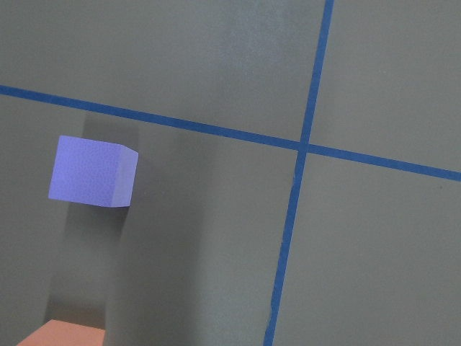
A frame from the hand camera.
- width of the purple block at pixel (94,171) in scene: 7.8 cm.
